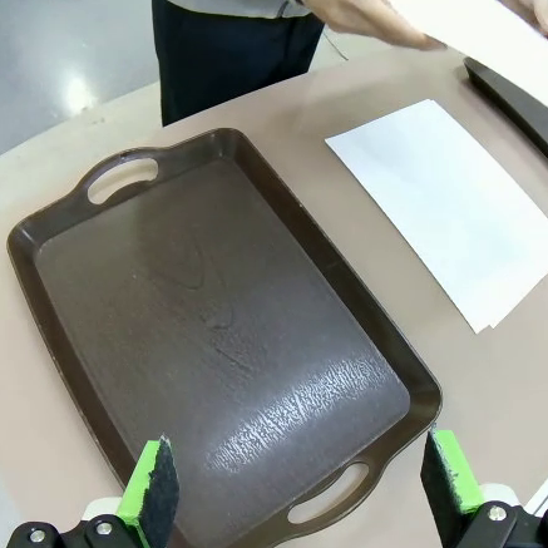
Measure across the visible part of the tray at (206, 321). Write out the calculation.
Real size: about 29.0 cm
Opposite edges: (90, 427), (343, 258)
Size in the image = sqrt((343 - 90)^2 + (427 - 258)^2) = 304 px
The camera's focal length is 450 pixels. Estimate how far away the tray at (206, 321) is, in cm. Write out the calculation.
Distance = focal length * real size / size in the image = 450 * 29.0 / 304 = 42.9 cm
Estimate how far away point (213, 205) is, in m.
0.478
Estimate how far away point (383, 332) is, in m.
0.438
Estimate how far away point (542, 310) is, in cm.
50.2
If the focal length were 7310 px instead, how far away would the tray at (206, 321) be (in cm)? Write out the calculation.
Distance = focal length * real size / size in the image = 7310 * 29.0 / 304 = 697.3 cm
